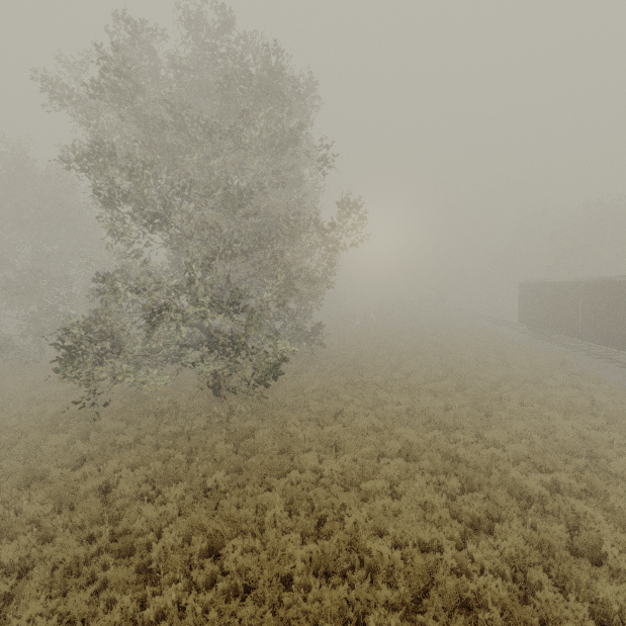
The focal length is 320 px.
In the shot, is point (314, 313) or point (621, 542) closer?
point (621, 542)

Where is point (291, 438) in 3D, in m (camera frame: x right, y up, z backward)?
(-0.71, -4.24, -10.97)

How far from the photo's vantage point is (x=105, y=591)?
20.5 ft

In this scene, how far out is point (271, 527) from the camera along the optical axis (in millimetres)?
7353

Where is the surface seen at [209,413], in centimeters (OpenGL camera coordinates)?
(-456, -445, -1444)

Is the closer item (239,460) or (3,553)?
(3,553)

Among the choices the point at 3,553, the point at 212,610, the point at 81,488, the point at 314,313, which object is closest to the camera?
the point at 212,610

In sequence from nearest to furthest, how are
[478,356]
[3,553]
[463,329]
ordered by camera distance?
[3,553]
[478,356]
[463,329]

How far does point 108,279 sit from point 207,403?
766cm

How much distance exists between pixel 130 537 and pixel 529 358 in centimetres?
2388

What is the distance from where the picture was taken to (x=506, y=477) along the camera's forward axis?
27.3ft

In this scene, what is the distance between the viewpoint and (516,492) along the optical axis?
318 inches

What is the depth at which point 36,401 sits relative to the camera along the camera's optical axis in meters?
16.6

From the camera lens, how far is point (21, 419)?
14.5m

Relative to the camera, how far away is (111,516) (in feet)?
25.8

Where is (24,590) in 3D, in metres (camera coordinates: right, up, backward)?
(-5.22, -5.03, -5.98)

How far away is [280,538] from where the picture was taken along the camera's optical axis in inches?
288

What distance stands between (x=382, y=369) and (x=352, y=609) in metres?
15.1

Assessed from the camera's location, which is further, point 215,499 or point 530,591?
point 215,499

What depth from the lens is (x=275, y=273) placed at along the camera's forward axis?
40.2ft
